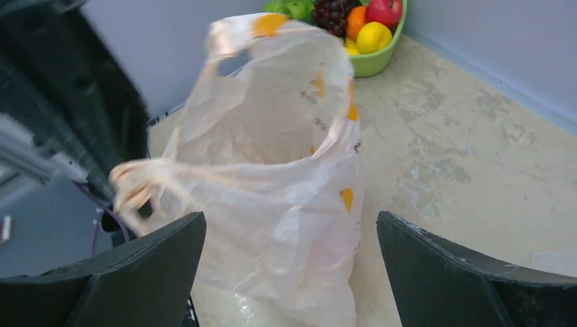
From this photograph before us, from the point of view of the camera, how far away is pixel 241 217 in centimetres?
18.7

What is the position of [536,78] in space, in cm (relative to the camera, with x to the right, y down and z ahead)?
(44.0, -16.2, 53.0)

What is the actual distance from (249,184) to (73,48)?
0.12 m

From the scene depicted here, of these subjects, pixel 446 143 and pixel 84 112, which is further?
pixel 446 143

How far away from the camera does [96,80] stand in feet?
0.56

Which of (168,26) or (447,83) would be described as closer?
(447,83)

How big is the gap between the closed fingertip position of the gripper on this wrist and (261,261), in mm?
72

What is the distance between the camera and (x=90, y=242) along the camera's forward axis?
655 mm

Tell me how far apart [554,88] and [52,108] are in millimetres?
696

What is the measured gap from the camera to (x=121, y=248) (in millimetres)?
93

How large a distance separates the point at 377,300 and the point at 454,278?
0.41 metres

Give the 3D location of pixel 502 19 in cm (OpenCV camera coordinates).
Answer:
(37.8, -26.8, 52.9)

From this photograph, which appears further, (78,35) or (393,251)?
(78,35)

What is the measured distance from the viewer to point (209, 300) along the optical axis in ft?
1.70

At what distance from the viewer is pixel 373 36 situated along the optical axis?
59.8 cm

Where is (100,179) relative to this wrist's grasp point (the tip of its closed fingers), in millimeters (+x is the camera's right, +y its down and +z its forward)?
(-110, -19, 20)

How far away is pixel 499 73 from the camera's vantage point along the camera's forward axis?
58.8cm

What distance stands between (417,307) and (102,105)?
184mm

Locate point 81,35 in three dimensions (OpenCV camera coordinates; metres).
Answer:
(-0.123, -0.076, 0.169)

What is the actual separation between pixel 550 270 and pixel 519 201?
104 mm

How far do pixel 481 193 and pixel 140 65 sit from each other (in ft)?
2.69

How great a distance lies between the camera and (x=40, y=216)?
2.442 ft

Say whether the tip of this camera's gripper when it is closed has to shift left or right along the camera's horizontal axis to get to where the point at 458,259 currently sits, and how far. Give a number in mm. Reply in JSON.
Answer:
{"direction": "right", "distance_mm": 48}

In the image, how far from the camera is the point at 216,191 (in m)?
0.17

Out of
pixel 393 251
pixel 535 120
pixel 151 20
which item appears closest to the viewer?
pixel 393 251

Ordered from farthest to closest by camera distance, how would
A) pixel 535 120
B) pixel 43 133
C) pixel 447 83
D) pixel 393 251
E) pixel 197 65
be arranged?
pixel 197 65 → pixel 447 83 → pixel 535 120 → pixel 43 133 → pixel 393 251

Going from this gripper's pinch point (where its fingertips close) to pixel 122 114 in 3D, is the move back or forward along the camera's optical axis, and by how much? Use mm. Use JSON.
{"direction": "forward", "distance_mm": 48}
